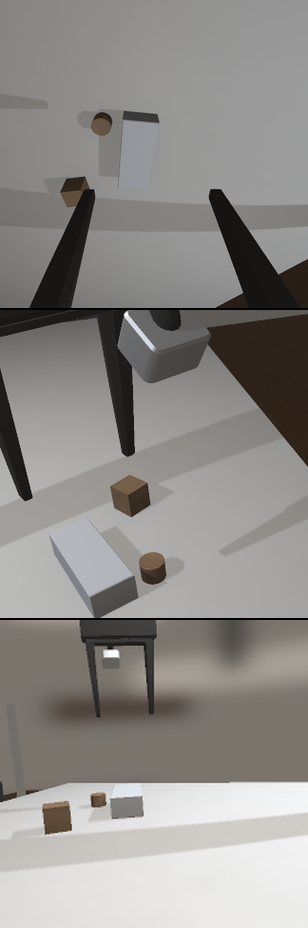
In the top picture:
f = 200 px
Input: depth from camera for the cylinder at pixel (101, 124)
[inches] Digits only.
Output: 10.4
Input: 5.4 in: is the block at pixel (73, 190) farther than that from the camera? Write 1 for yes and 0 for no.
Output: 1
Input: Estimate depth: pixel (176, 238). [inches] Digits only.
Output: 17.7
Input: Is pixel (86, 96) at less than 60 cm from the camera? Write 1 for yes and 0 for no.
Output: 1
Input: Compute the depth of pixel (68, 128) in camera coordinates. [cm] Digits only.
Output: 28.7
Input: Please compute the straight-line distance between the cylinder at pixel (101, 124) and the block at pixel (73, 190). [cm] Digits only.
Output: 12.3
